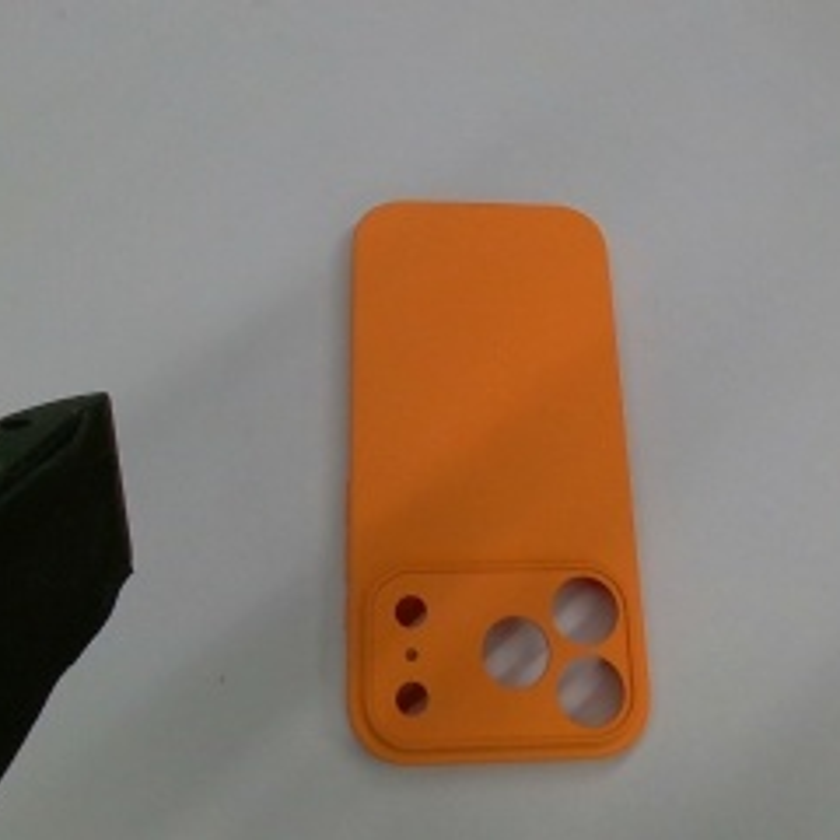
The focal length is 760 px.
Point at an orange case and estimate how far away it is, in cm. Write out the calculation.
Position in the image: (491, 435)
Edges: (498, 204), (498, 761)
Apparent size = 761 − 204 = 557 px
Real size ≈ 15.1 cm
Depth = focal length × real size / apparent size = 760 × 15.1 / 557 = 20.6 cm
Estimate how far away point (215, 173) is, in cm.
23.3
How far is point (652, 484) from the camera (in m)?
0.216
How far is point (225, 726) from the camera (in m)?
0.188
